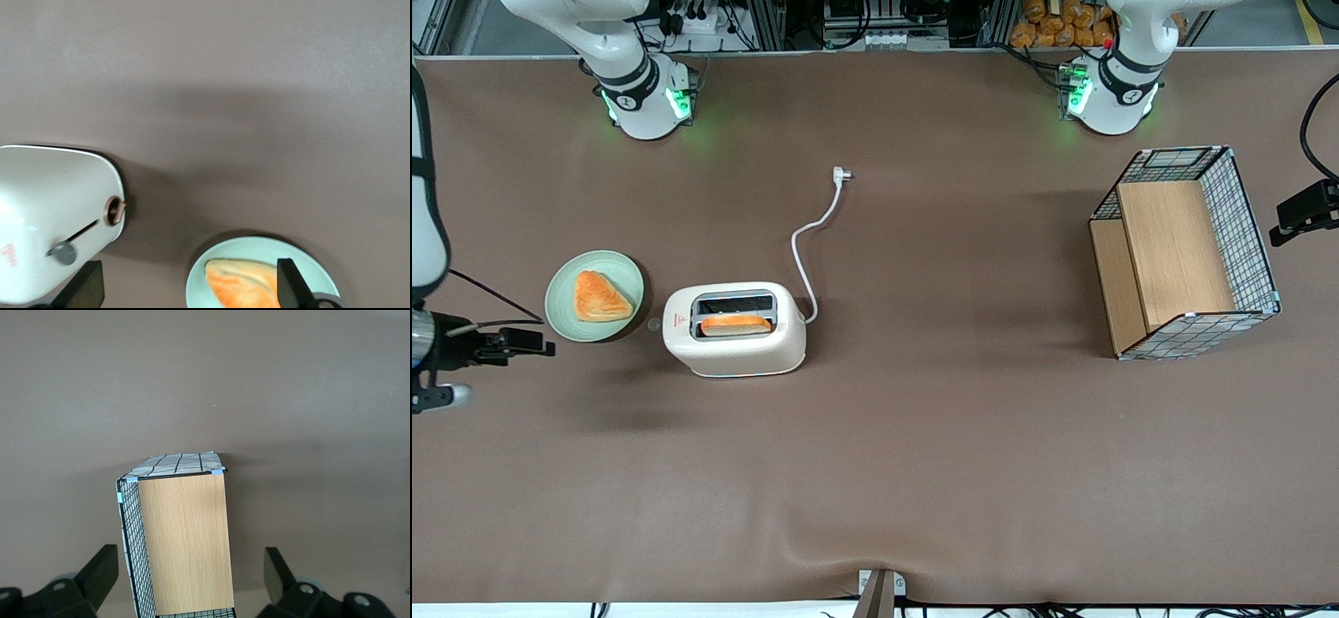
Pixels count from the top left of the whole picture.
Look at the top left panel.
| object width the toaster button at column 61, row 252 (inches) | 1 |
